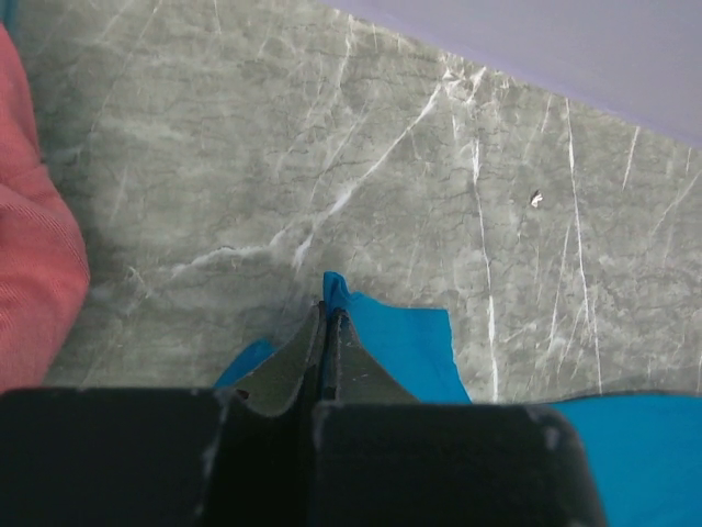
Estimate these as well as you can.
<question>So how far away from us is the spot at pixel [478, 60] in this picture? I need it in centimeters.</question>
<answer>That's 30.7 centimeters.</answer>
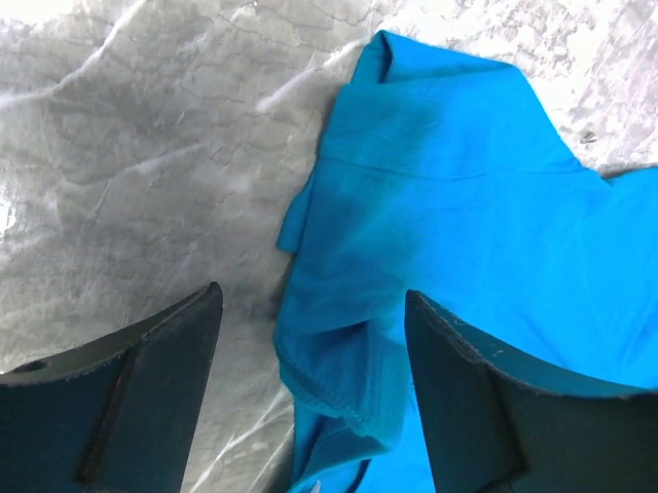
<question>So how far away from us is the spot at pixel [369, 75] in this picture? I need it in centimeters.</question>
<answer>That's 14.7 centimeters.</answer>
